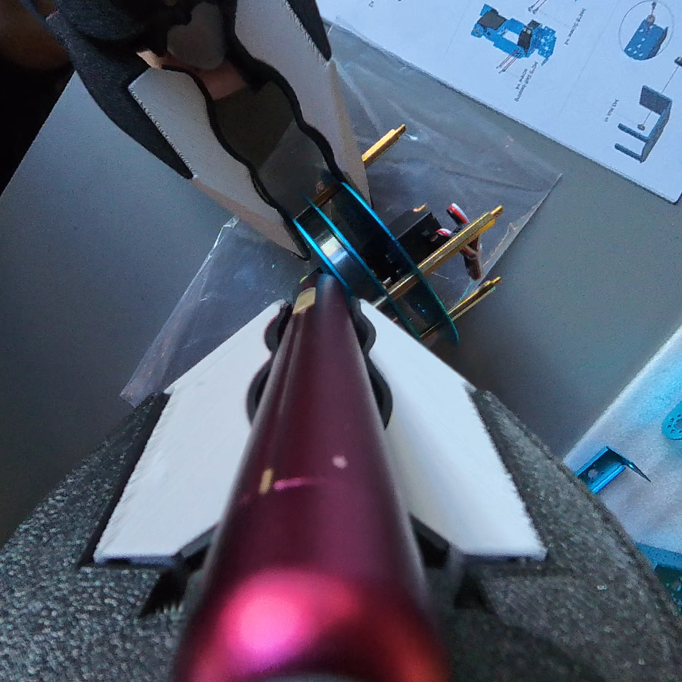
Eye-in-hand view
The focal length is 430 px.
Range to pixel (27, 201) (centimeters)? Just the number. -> 28.5
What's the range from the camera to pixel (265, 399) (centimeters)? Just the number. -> 7.7
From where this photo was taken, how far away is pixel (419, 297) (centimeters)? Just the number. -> 21.3
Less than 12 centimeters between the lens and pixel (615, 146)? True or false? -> False
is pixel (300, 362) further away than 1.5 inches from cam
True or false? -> True
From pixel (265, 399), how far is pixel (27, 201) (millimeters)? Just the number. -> 308
